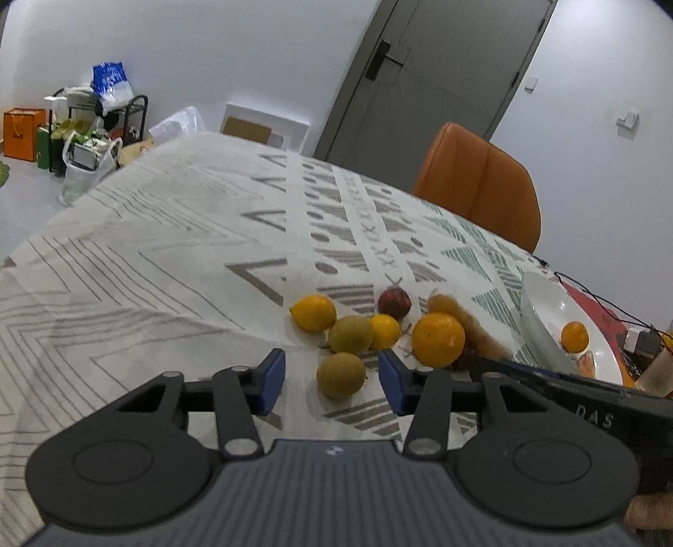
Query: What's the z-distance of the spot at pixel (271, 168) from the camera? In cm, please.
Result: 37.3 cm
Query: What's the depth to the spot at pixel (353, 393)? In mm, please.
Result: 164 mm
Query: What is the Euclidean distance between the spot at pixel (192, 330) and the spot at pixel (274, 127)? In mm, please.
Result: 1551 mm
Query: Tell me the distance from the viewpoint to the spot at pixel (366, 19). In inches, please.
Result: 44.5 in
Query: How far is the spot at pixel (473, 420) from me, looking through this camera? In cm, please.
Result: 18.8 cm
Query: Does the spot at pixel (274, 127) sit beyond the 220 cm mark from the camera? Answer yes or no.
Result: no
